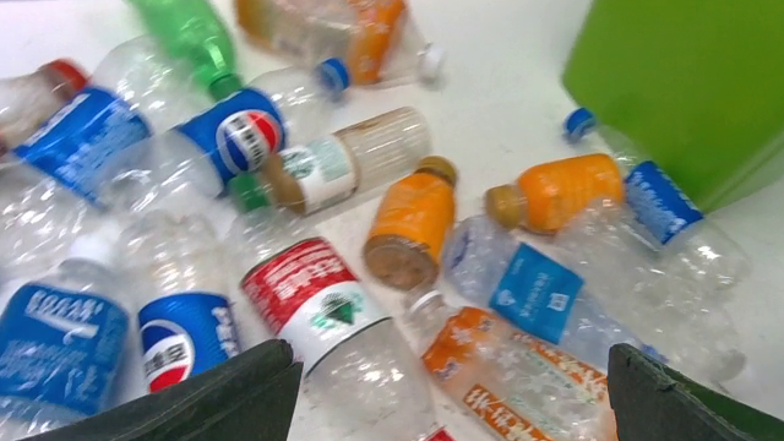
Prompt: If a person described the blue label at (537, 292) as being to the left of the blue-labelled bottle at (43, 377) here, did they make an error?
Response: yes

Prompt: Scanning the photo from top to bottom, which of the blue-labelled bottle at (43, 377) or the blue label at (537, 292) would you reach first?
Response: the blue label

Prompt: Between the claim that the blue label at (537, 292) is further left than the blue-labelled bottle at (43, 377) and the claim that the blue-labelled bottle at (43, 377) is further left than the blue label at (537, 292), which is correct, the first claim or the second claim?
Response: the second claim

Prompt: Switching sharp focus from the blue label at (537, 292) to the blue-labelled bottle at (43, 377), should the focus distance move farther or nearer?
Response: nearer

